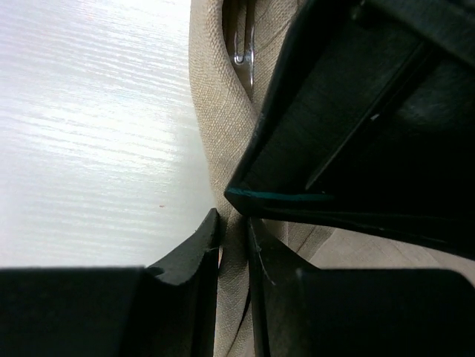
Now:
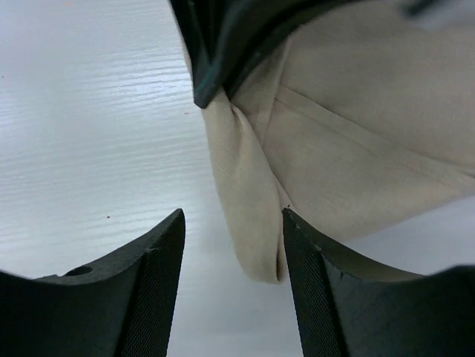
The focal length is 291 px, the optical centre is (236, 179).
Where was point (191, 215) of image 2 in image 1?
hidden
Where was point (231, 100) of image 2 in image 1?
moved
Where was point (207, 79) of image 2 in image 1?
moved
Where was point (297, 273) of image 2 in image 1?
on the gripper
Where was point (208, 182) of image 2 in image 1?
hidden
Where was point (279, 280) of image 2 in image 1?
out of view
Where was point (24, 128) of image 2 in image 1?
out of view
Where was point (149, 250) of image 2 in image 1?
on the gripper
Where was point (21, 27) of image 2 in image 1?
out of view
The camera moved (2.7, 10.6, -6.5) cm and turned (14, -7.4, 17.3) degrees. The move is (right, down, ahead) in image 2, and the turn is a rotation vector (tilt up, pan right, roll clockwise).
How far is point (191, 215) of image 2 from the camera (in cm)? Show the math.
Match in image 1: hidden, so can't triangulate
Depth ≈ 21.5 cm
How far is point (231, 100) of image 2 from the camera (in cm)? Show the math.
Match in image 1: it moved, so can't triangulate
Depth ≈ 20.9 cm
